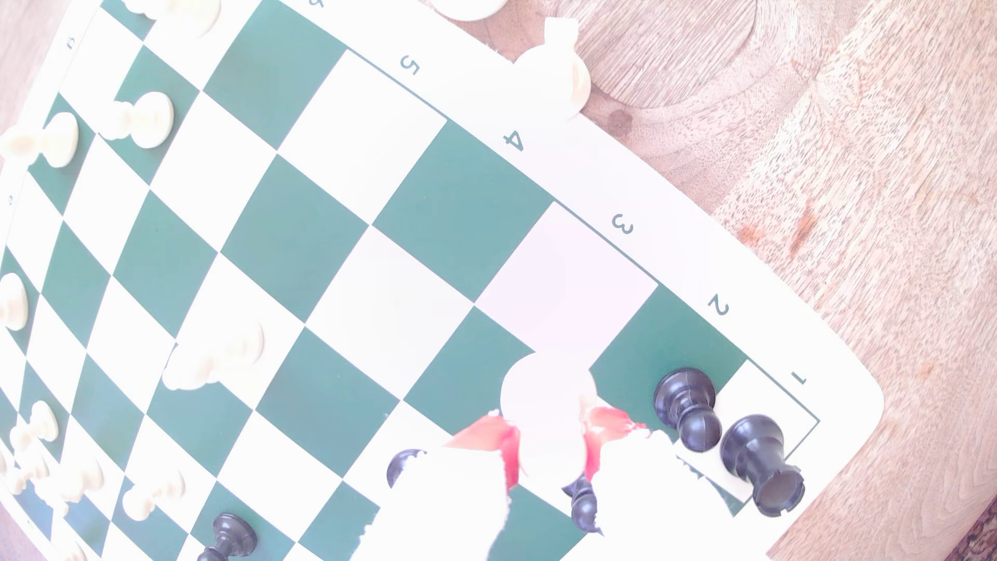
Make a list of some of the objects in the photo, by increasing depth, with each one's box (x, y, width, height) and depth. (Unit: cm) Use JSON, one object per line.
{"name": "black chess pawn", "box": [720, 415, 85, 102], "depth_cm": 17.4}
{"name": "black chess pawn", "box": [653, 367, 69, 85], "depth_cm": 17.4}
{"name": "green white chessboard", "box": [0, 0, 883, 561], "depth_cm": 18.0}

